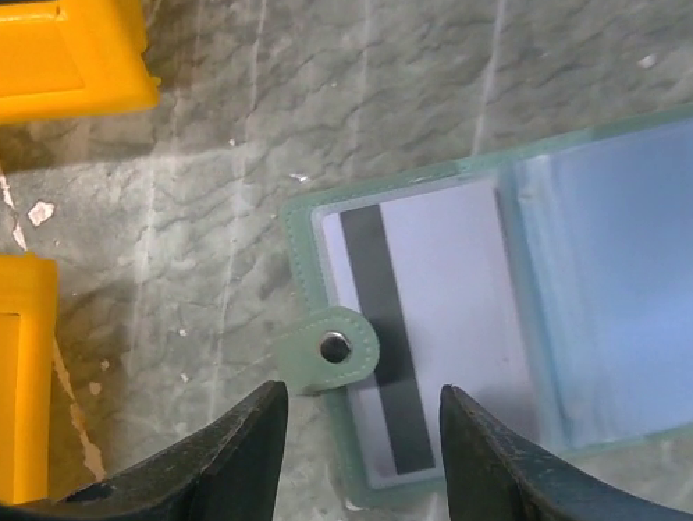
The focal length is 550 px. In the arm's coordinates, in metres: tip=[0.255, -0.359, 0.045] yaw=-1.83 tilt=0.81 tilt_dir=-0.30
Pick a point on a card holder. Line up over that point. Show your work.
Card holder: at (599, 279)
Spot straight below the gripper: (369, 381)
Offset right in the picture ≈ 0.076 m
Offset up in the picture ≈ 0.034 m
Picture right, in the arm's axes = (cos(yaw), sin(yaw)) = (cos(-1.83), sin(-1.83)) = (-0.256, -0.967)
Picture up, in the arm's axes = (-sin(yaw), cos(yaw)) = (0.967, -0.256)
Move = offset right · picture right + offset up · picture up = 0.076 · (-0.256, -0.967) + 0.034 · (0.967, -0.256) = (0.013, -0.082) m
Target = tip + move = (0.255, -0.359) + (0.013, -0.082) = (0.268, -0.441) m
Length of the move = √(0.013² + (-0.082)²) = 0.083 m
Lined up to begin with (within 0.02 m)? 0.083 ≥ 0.02, so no
